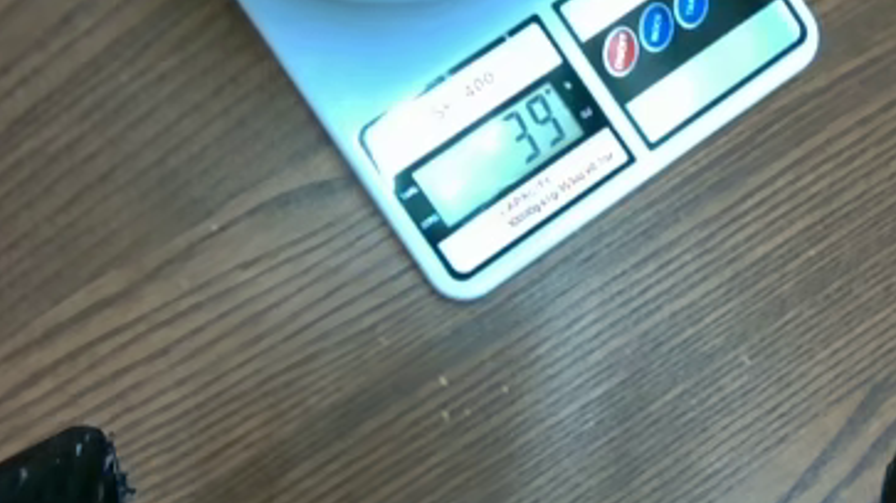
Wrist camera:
Next: overall length of the display. Answer in inches. Tell me briefly. -> About 2.0in, I think.
What's the camera's distance to the display (inches)? Tell me briefly. -> Roughly 9.7in.
How wide do my fingers need to spread to hold the display (inches)? Tell me briefly. -> Best guess: 0.8in.
